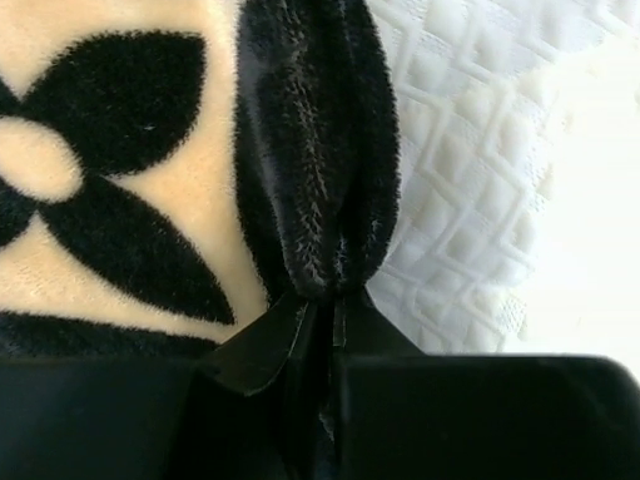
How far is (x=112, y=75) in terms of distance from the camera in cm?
13.2

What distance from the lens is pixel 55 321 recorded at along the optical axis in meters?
0.157

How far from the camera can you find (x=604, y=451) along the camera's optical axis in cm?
2.9

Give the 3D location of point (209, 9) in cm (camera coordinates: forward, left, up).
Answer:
(12.5, 2.9, 6.0)

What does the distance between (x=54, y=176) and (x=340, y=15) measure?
0.303 feet

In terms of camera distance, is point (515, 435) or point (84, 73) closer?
point (515, 435)

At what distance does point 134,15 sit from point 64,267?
78 millimetres

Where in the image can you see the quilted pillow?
(485, 103)

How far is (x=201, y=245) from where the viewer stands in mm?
141

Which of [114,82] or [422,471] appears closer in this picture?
[422,471]

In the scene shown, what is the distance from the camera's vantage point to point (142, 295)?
6.02 inches

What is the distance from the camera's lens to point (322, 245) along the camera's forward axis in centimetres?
12.7

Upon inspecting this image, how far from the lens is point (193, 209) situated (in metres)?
0.139

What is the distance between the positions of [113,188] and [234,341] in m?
0.077

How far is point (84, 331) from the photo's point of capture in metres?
0.158

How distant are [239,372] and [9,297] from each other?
117mm

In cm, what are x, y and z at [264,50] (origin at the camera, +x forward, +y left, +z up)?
(12.7, 1.5, 5.0)
